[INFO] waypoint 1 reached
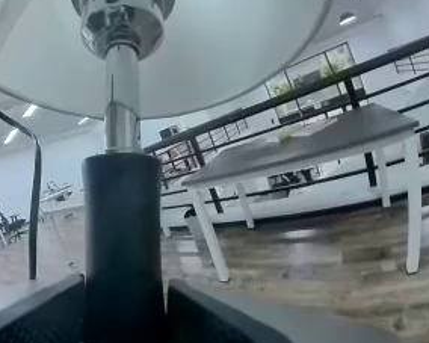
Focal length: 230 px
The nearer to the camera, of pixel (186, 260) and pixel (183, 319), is pixel (183, 319).
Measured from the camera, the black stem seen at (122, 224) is 7.9 centimeters away.
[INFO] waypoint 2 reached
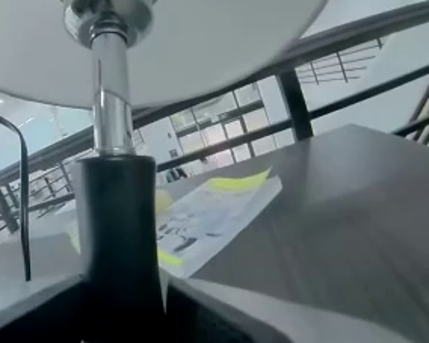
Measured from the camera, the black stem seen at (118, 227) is 7.5 centimeters away.
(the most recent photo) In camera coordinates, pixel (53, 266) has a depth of 38.2 centimeters.
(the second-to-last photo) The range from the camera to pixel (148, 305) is 8.3 centimeters.
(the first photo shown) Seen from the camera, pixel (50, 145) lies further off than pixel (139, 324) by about 378.9 centimeters.
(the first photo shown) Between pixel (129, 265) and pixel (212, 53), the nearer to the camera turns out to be pixel (129, 265).
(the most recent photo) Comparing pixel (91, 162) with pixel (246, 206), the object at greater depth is pixel (246, 206).
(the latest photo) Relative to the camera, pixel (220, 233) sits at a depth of 35.2 centimeters.
